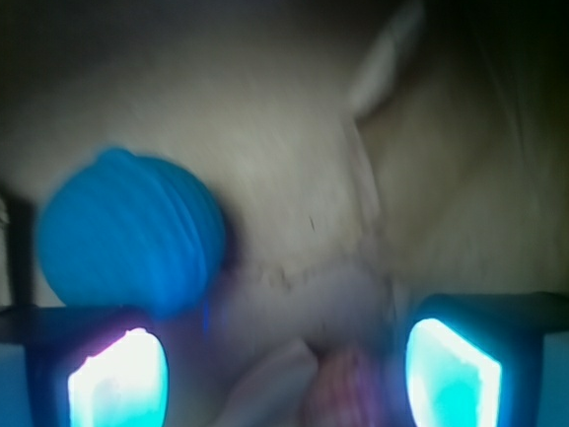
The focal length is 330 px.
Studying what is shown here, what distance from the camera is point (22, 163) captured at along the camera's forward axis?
0.307 ft

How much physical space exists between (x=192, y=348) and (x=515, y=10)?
130 mm

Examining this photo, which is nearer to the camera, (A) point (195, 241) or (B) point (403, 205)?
(A) point (195, 241)

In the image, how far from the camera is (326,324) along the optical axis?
0.09 metres

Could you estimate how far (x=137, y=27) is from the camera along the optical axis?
0.300ft

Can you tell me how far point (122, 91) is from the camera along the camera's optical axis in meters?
0.09

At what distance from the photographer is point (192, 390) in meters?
0.09

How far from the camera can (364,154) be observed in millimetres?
90

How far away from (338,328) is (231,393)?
3.6cm

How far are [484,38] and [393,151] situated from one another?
0.135ft

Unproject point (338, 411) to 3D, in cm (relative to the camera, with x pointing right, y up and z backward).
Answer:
(1.5, -5.3, -8.5)

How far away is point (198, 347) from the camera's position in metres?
0.09

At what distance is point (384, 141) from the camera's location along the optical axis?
90mm

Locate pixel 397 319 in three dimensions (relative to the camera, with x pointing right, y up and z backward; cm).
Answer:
(3.2, -3.0, -9.2)

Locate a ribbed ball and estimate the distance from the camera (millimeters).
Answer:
(130, 231), 65 millimeters

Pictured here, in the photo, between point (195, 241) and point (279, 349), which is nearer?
point (195, 241)

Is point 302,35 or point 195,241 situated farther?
point 302,35

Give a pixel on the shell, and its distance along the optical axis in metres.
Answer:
(343, 400), 0.085 metres

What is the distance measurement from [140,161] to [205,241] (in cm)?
2.2
